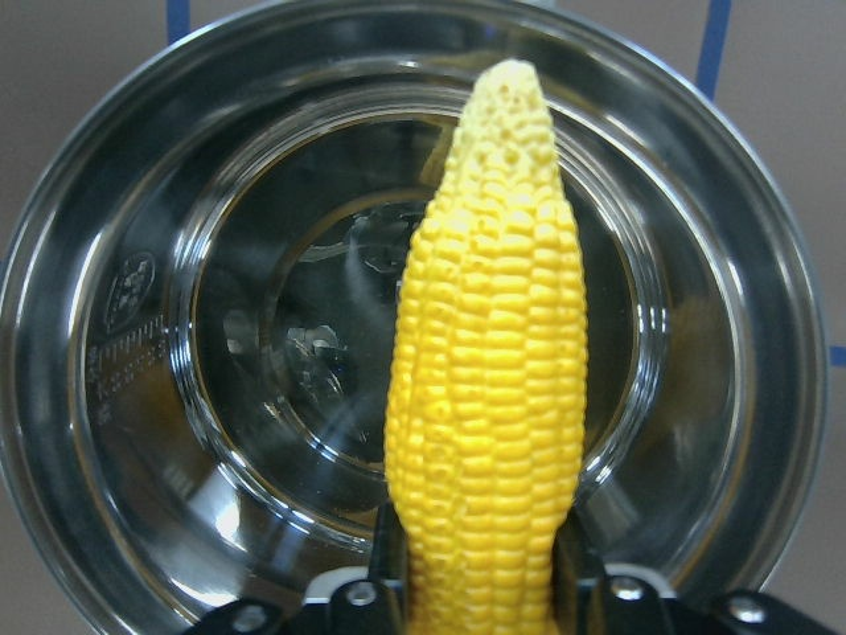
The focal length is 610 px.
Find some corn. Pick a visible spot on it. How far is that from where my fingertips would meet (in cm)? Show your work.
Where the fingertips would meet: at (473, 539), depth: about 16.0 cm
Corn: at (489, 367), depth: about 12.8 cm
Ahead = object depth - fingertip depth = 12.8 - 16.0 = -3.2 cm
Right of the fingertips: about 0.1 cm
Down from the fingertips: about -4.8 cm
Distance = sqrt(ahead^2 + right^2 + down^2) = sqrt((-3.2)^2 + 0.1^2 + (-4.8)^2) = 5.8 cm
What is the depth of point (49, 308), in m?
0.17
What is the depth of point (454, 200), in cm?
13.2
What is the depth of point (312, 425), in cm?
27.8
